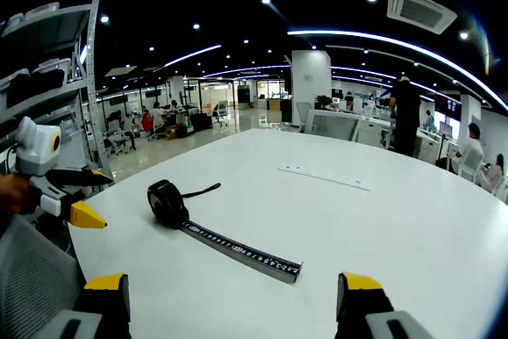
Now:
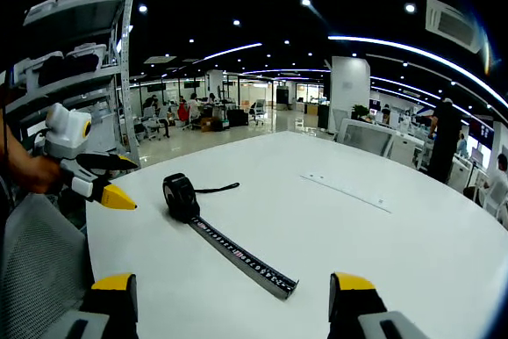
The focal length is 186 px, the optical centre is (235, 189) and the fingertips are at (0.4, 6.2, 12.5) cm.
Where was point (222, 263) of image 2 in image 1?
[221, 260]
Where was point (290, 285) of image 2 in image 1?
[296, 268]
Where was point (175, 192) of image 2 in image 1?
[163, 199]
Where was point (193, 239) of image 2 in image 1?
[187, 243]
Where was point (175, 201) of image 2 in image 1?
[164, 208]
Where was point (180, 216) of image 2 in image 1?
[170, 223]
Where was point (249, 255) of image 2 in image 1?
[249, 248]
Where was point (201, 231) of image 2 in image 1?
[194, 234]
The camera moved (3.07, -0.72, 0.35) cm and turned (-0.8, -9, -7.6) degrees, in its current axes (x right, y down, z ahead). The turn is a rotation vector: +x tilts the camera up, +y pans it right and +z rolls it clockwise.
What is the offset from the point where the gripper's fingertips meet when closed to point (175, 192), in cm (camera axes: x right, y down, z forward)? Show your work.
Same point in image 1: (163, 199)
Lens distortion: too large to triangulate
Estimated depth: about 34.2 cm
Right of the camera: about -11.3 cm
Down from the camera: about 0.6 cm
Offset = (right, down, depth) - fingertips = (-11.3, 0.6, 34.2) - (0.4, 6.2, 12.5) = (-11.7, -5.6, 21.7) cm
Between the fingers? no
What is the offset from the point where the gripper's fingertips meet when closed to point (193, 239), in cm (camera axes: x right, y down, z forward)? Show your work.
Same point in image 1: (187, 243)
Lens distortion: small
Corrected for the turn = (187, 243) rotated by (0.8, 9, 7.6) degrees = (211, 234)
Disparity in x = 211 - 193 = 18 px
Pixels from centre = 211 - 235 = -24 px
Depth = (focal length * move right - pixels from centre * move ahead) / disparity = (186 * 3.07 - (-24) * 0.35) / 18 = (571.02 - (-8.4)) / 18 = 579.42 / 18 = 32.2 cm
Right of the camera: about -7.6 cm
Down from the camera: about 9.0 cm
Offset = (right, down, depth) - fingertips = (-7.6, 9.0, 32.2) - (0.4, 6.2, 12.5) = (-8.0, 2.8, 19.7) cm
Between the fingers? no
